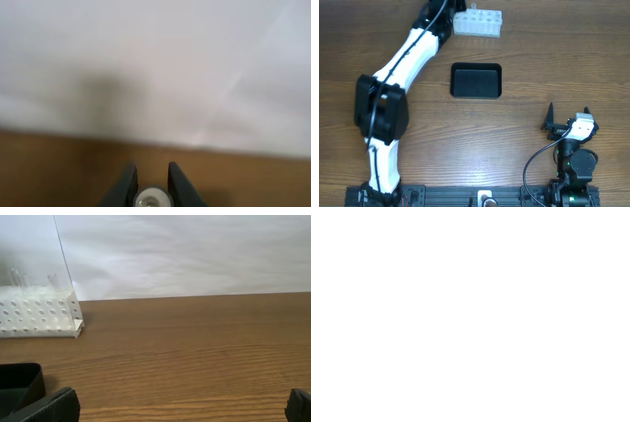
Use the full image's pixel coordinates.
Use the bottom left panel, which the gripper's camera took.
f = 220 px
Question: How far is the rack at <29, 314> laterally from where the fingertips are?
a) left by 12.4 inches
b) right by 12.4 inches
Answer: a) left by 12.4 inches

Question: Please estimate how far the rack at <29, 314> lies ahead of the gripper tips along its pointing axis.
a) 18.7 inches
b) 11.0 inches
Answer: b) 11.0 inches

